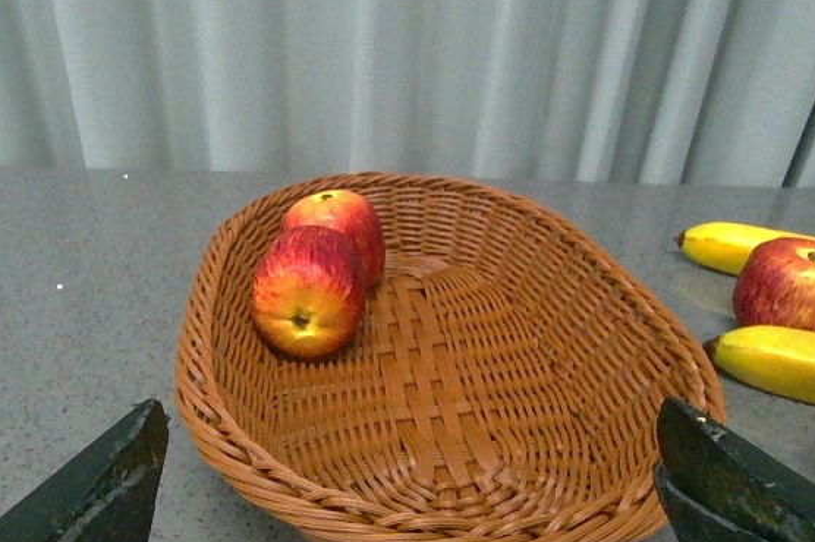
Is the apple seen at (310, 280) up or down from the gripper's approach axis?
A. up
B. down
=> B
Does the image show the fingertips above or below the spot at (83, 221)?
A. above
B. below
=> B
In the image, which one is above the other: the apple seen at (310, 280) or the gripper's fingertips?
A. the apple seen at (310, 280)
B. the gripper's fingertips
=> A
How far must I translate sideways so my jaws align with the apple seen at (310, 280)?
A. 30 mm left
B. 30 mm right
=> A
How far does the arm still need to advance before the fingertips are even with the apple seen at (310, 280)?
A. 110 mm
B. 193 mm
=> B
